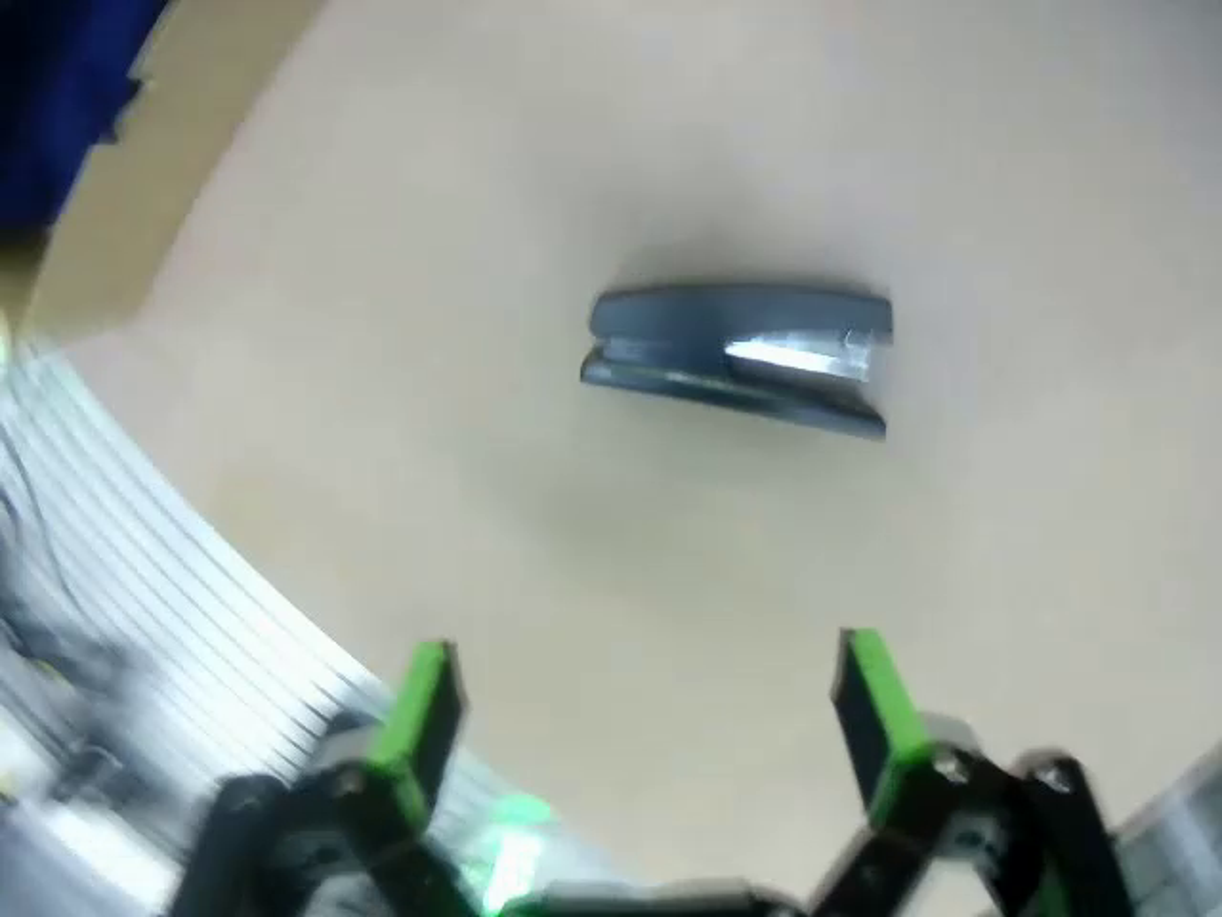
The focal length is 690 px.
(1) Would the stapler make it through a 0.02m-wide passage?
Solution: No.
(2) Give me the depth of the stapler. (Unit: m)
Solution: About 0.252m.
